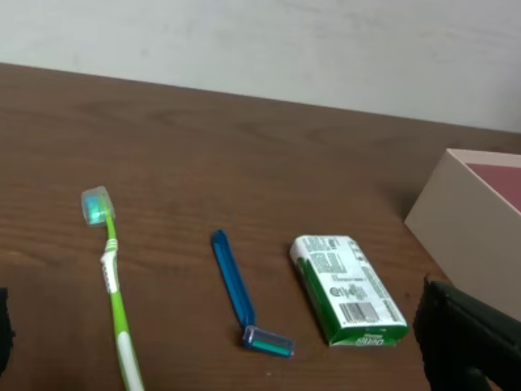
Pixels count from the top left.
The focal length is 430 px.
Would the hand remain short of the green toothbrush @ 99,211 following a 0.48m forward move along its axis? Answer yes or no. no
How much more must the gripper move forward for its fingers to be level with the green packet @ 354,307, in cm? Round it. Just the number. 15
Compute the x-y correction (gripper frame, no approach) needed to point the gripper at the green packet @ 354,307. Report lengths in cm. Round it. right 10, down 15
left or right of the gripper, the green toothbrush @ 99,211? left
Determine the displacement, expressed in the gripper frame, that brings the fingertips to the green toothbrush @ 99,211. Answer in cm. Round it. left 9, down 12, forward 22
